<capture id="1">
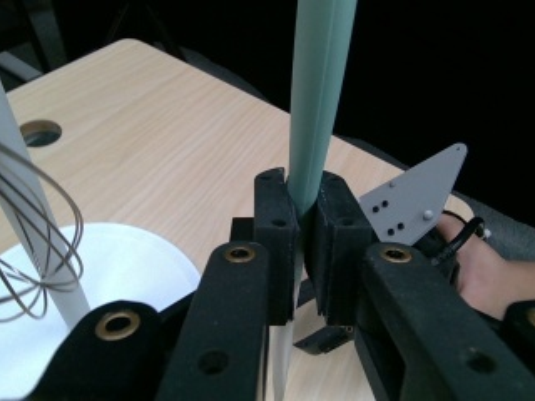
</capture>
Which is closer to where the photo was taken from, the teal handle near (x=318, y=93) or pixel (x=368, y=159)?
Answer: teal handle near (x=318, y=93)
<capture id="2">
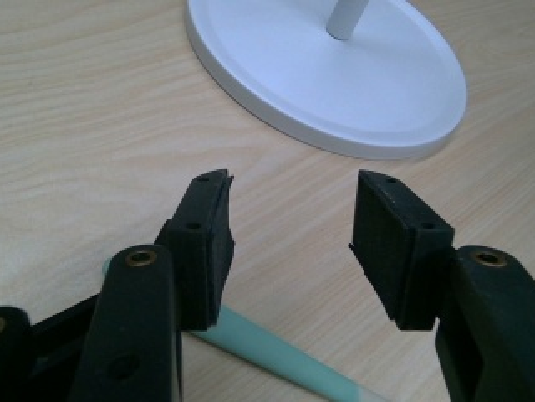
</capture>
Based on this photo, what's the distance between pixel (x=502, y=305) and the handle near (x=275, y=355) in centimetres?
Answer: 9.2
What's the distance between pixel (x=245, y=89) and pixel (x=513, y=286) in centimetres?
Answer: 16.5
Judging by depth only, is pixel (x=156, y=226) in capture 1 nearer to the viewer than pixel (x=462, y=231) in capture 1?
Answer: No
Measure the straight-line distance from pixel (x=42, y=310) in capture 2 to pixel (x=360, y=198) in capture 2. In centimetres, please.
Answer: 11.5
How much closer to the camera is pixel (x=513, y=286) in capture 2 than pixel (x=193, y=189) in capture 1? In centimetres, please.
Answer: 35.4
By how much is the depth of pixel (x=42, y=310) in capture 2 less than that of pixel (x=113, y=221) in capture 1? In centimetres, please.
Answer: 24.7
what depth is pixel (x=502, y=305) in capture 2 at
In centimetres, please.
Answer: 6.1
